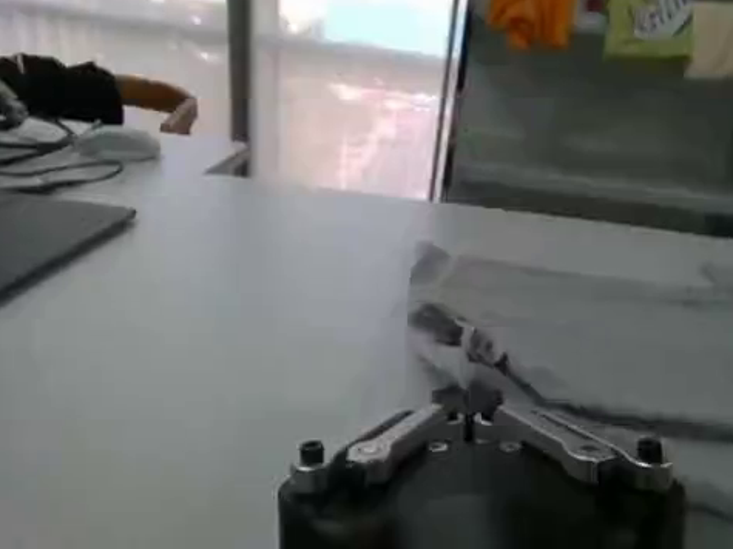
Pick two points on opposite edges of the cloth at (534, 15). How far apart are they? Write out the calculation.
Actual size ≈ 18.3 cm
Endpoints: (488, 15), (573, 15)
Size in the image = 573 - 488 = 85 px
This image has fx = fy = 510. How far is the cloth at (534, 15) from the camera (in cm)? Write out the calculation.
Distance = focal length * actual size / size in the image = 510 * 18.3 / 85 = 109.8 cm
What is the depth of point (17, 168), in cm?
60.2
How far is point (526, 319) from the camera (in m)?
0.423
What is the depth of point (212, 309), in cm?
38.3
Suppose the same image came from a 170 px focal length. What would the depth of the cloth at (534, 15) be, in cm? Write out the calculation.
Distance = focal length * actual size / size in the image = 170 * 18.3 / 85 = 36.6 cm
